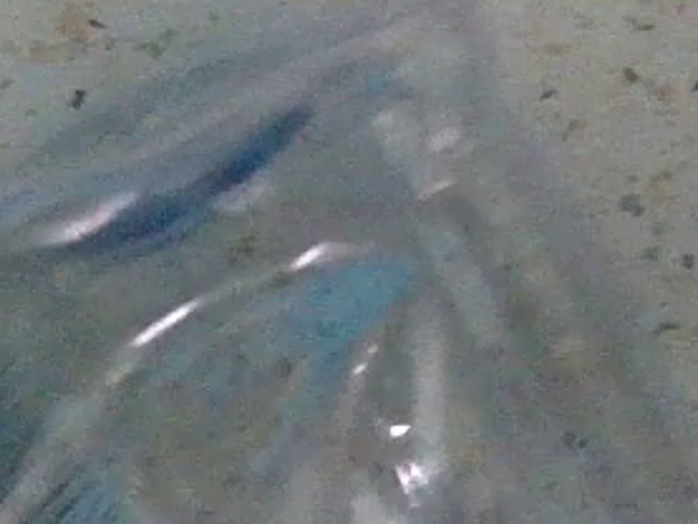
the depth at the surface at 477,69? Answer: approx. 100 millimeters
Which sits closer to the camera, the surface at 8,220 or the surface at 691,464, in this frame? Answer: the surface at 8,220
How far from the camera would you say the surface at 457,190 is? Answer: approx. 103 millimeters
